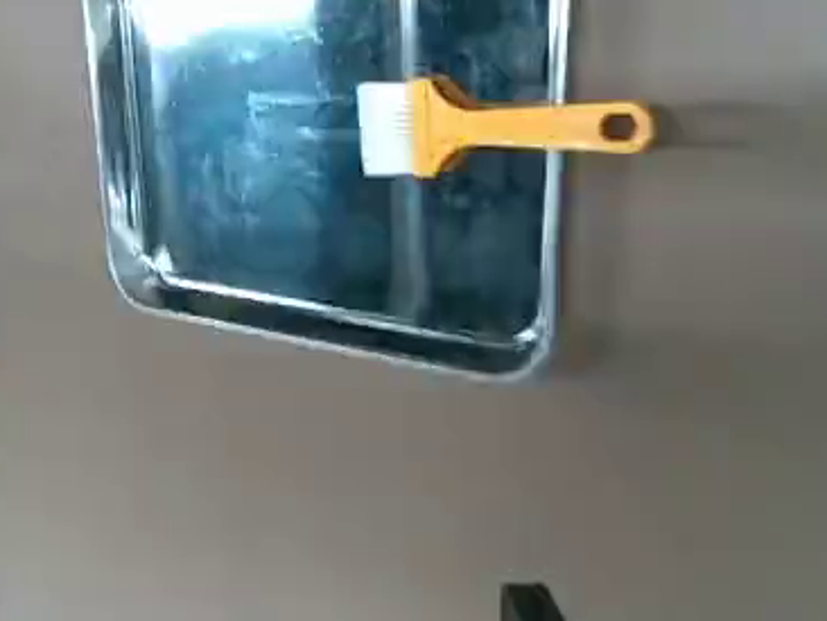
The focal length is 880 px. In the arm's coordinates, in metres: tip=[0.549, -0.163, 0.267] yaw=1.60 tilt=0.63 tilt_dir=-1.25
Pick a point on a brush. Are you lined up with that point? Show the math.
Brush: at (495, 127)
Going straight down, the gripper lands at: (642, 264)
Offset right in the image ≈ -0.060 m
Offset up in the image ≈ 0.055 m
Image right, in the arm's axes = (cos(yaw), sin(yaw)) = (cos(1.60), sin(1.60)) = (-0.029, 1.000)
Image up, in the arm's axes = (-sin(yaw), cos(yaw)) = (-1.000, -0.029)
Move = offset right × image right + offset up × image up = -0.060 × (-0.029, 1.000) + 0.055 × (-1.000, -0.029) = (-0.053, -0.062) m
Target = tip + move = (0.549, -0.163) + (-0.053, -0.062) = (0.496, -0.225) m
Distance to move = √((-0.053)² + (-0.062)²) = 0.082 m
Lined up (within 0.02 m)? 0.082 ≥ 0.02, so no
